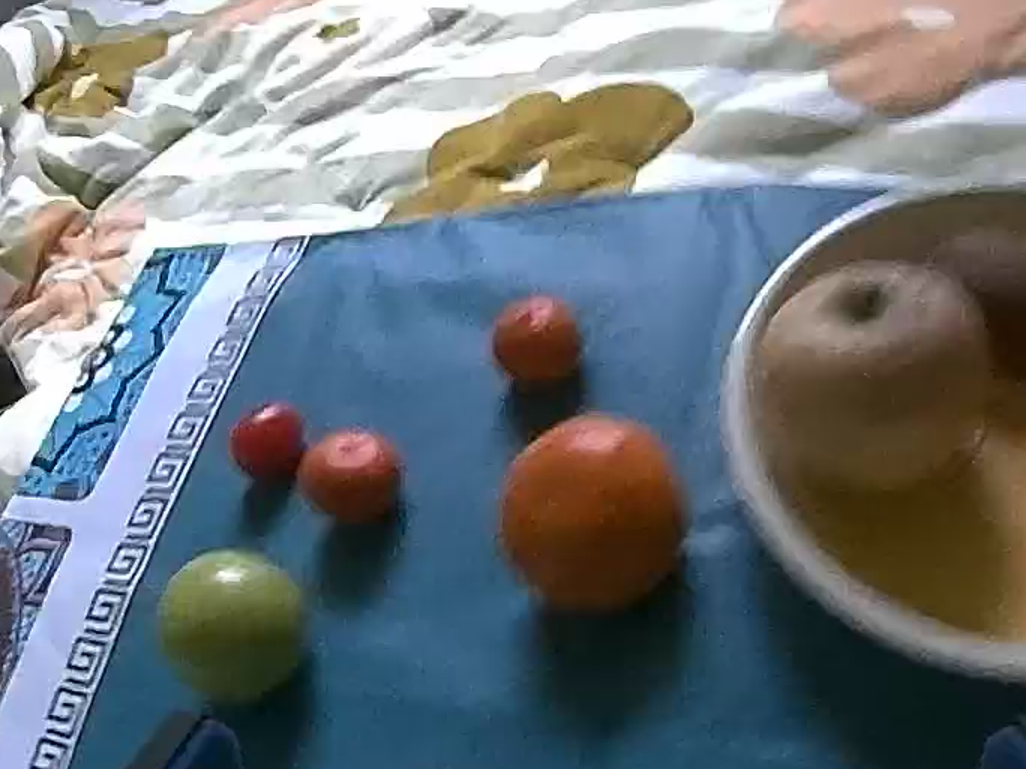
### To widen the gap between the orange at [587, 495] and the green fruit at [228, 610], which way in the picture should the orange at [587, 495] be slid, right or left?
Right.

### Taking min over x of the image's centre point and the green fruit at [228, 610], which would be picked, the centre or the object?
The object.

